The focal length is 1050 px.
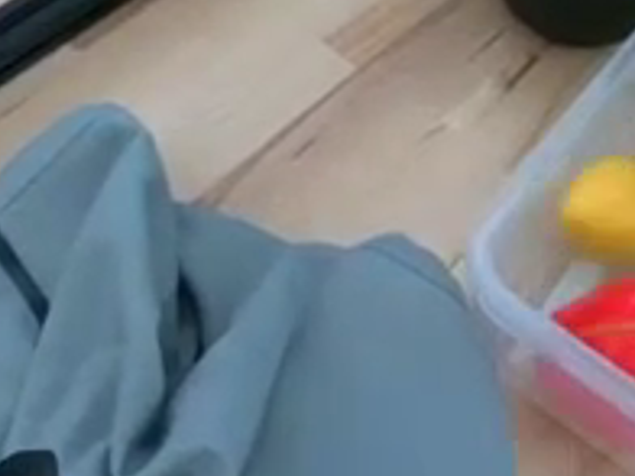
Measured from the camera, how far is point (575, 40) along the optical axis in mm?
489

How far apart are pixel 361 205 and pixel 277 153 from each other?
4.2 centimetres

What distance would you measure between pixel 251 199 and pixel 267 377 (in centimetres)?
12.0

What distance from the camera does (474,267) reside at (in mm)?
348

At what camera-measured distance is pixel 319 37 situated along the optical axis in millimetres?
483

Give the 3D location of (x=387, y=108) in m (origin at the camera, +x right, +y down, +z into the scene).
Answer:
(0.030, -0.056, 0.467)

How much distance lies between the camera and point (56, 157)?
0.37 metres

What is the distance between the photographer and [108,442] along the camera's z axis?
30.1cm

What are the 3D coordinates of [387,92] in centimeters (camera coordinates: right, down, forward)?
(3.0, -6.4, 47.2)

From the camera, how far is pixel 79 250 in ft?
1.07

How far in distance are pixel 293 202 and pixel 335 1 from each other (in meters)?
0.12

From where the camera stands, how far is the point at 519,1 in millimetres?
490

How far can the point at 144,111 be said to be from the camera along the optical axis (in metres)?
0.44

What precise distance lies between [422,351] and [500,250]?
0.154 feet

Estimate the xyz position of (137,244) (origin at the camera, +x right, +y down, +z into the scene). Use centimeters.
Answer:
(-5.6, 0.2, 32.4)

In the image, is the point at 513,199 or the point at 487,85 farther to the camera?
the point at 487,85

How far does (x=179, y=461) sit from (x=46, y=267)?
102mm

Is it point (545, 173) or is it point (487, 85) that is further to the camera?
point (487, 85)

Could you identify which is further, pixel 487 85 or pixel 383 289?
pixel 487 85

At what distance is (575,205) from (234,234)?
0.425 ft

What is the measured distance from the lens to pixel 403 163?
17.77 inches
